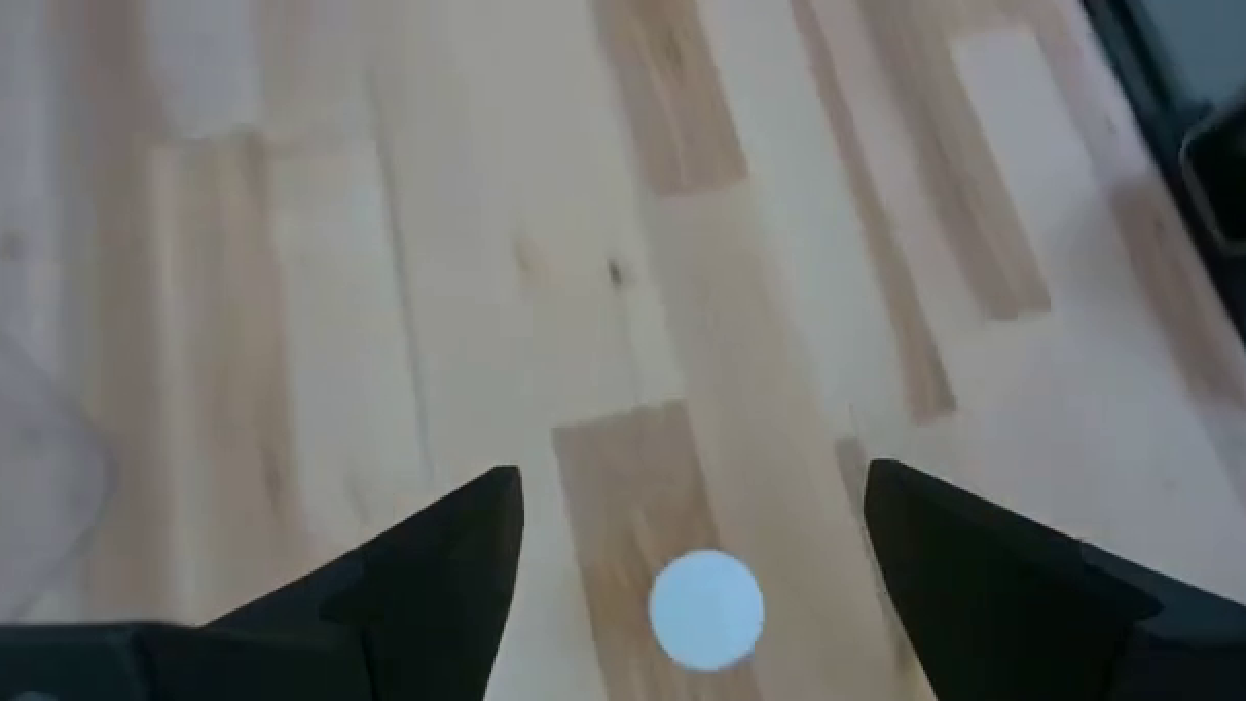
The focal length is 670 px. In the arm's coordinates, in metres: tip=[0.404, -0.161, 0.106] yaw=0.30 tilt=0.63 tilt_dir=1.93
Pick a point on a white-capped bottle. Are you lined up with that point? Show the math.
White-capped bottle: pixel (706, 609)
Spot straight below the gripper: (676, 530)
Gap right in the image ≈ 0.005 m
Gap up in the image ≈ -0.021 m
Image right, in the arm's axes = (cos(yaw), sin(yaw)) = (cos(0.30), sin(0.30)) = (0.955, 0.296)
Image up, in the arm's axes = (-sin(yaw), cos(yaw)) = (-0.296, 0.955)
Move = gap right * image right + gap up * image up = 0.005 * (0.955, 0.296) + (-0.021) * (-0.296, 0.955) = (0.011, -0.019) m
Target = tip + move = (0.404, -0.161) + (0.011, -0.019) = (0.415, -0.180) m
Length of the move = sqrt(0.011^2 + (-0.019)^2) = 0.022 m
Lined up (within 0.02 m)? 0.022 >= 0.02, so no
